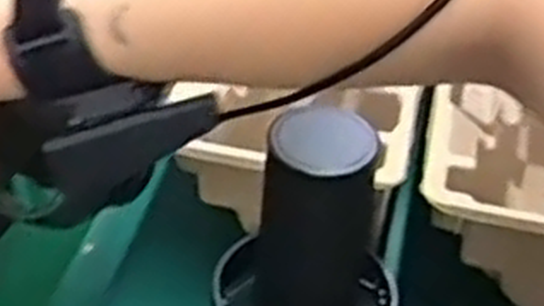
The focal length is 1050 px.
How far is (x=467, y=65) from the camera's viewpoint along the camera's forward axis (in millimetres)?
363

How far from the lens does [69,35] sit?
0.378 metres

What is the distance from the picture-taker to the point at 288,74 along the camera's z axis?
38.9 cm

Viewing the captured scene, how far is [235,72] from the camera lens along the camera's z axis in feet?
1.282

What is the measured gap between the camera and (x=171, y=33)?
1.262 ft

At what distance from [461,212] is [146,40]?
0.794ft

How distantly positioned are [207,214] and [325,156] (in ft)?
0.522

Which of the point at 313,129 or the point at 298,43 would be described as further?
the point at 313,129

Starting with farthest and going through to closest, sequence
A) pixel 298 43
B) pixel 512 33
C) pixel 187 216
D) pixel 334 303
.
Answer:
pixel 187 216 → pixel 334 303 → pixel 298 43 → pixel 512 33

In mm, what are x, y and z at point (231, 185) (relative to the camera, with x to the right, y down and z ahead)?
(-23, 19, 604)

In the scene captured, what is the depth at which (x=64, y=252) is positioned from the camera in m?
0.655

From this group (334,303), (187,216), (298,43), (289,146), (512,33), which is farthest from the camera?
(187,216)

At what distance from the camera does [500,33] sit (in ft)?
1.134

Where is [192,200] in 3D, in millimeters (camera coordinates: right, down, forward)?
(-48, 29, 637)

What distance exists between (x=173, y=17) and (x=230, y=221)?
270 millimetres

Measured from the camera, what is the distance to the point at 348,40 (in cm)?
37.8

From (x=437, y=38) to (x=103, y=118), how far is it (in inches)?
5.49

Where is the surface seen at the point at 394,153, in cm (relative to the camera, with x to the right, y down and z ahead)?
(6.7, 0.0, 57.9)

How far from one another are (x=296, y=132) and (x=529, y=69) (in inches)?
6.56

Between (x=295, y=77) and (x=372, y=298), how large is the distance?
0.218 meters

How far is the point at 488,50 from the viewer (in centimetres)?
35.2

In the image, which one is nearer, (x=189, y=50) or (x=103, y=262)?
(x=189, y=50)

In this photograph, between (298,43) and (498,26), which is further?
(298,43)
